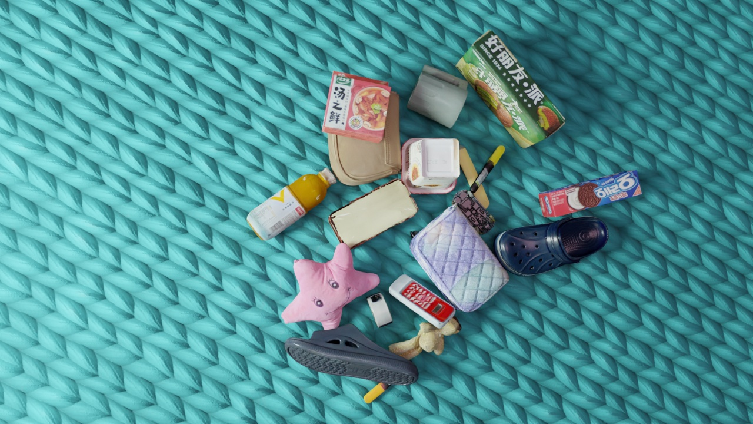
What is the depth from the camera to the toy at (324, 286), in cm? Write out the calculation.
Edge pixels: (350, 251), (283, 321)
Real size across the view ≈ 19.0 cm
Size in pixels = sqrt((350 - 283)^2 + (321 - 251)^2) = 97 px
Focal length ≈ 540 px
Depth = focal length * real size / size in pixels = 540 * 19.0 / 97 = 105.8 cm
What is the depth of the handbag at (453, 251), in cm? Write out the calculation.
Edge pixels: (427, 224), (488, 300)
Real size across the view ≈ 19.8 cm
Size in pixels = sqrt((488 - 427)^2 + (300 - 224)^2) = 97 px
Depth = focal length * real size / size in pixels = 540 * 19.8 / 97 = 110.2 cm
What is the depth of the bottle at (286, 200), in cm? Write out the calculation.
Edge pixels: (253, 230), (332, 174)
Real size across the view ≈ 19.4 cm
Size in pixels = sqrt((332 - 253)^2 + (230 - 174)^2) = 97 px
Depth = focal length * real size / size in pixels = 540 * 19.4 / 97 = 108.0 cm
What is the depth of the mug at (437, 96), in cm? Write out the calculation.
Edge pixels: (415, 86), (462, 106)
Real size across the view ≈ 10.8 cm
Size in pixels = sqrt((462 - 415)^2 + (106 - 86)^2) = 51 px
Depth = focal length * real size / size in pixels = 540 * 10.8 / 51 = 114.4 cm
